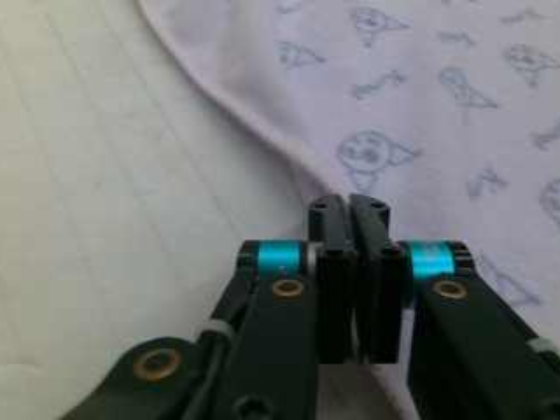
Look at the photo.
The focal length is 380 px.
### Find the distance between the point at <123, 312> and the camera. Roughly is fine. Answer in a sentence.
I'd estimate 0.10 m.

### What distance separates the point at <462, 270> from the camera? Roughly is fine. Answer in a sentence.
I'd estimate 0.08 m.

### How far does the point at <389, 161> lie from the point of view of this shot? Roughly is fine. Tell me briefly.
0.12 m.

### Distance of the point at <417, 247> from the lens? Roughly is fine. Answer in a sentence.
The camera is 0.08 m from the point at <417, 247>.

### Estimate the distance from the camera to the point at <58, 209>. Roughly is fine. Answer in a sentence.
The camera is 0.12 m from the point at <58, 209>.

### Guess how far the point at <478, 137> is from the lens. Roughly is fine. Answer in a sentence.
The camera is 0.14 m from the point at <478, 137>.

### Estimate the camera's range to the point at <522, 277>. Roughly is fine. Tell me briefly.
Depth: 0.10 m.

